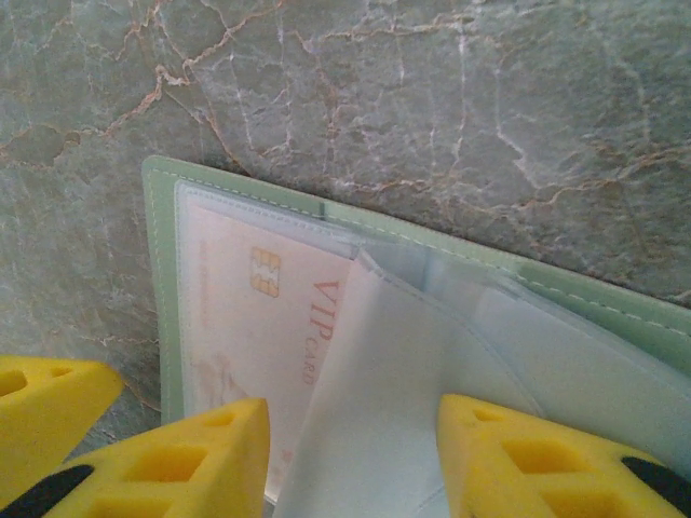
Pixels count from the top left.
What forward advance puts the fingertips level with the card near (248, 324)?
0.9 inches
side-to-side offset of the card near (248, 324) from fingertips
left by 1.1 inches
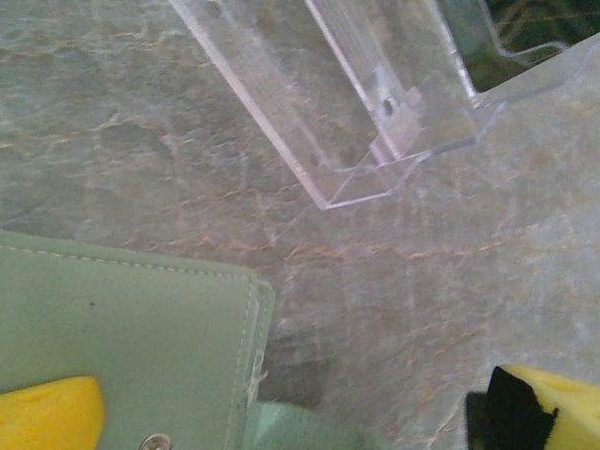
What forward advance puts the fingertips level with the card holder near (112, 331)?
0.3 inches
side-to-side offset of the card holder near (112, 331) from fingertips
left by 1.7 inches
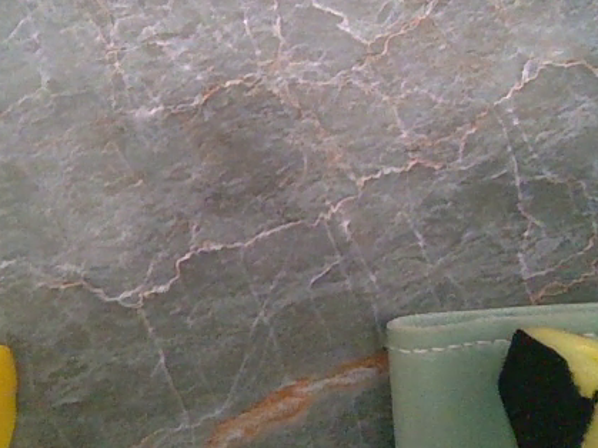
side-to-side offset of the card holder near (447, 408) from fingertips
right by 1.2 inches
